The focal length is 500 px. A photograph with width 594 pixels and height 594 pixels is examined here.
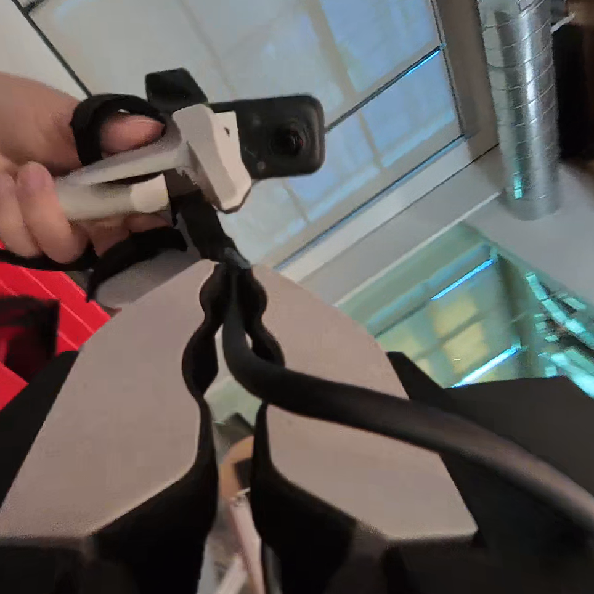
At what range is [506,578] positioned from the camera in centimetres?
6.3

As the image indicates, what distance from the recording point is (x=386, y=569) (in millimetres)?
63

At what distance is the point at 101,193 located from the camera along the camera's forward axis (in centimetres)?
21.7

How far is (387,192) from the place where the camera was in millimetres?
3841

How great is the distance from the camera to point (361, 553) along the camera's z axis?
6.5 cm

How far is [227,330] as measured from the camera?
0.117 metres

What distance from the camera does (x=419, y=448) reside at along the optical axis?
0.079 meters

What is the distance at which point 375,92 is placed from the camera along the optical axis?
11.220 ft

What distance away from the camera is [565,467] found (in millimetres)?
514
